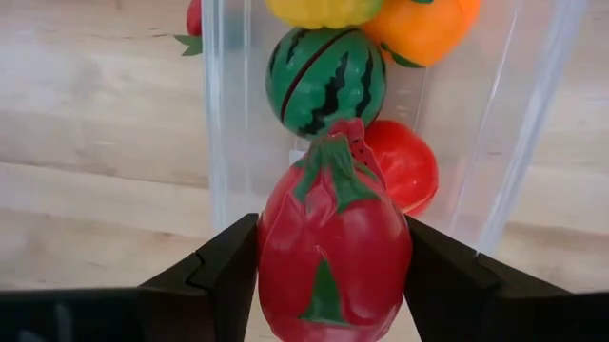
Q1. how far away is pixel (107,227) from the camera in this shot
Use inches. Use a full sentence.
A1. In camera coordinates, pixel (107,227) has a depth of 10.5 in.

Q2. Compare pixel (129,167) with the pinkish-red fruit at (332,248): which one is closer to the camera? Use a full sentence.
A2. Checking pixel (129,167) against the pinkish-red fruit at (332,248), the one with less depth is the pinkish-red fruit at (332,248).

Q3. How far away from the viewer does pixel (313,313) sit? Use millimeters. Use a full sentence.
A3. The distance from the camera to pixel (313,313) is 77 mm.

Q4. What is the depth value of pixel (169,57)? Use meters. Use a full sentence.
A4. The distance between the lens and pixel (169,57) is 0.202 m.

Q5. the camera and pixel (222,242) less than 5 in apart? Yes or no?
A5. Yes

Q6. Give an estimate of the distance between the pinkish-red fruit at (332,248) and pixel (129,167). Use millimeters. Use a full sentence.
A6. The segment joining the pinkish-red fruit at (332,248) and pixel (129,167) has a length of 218 mm.

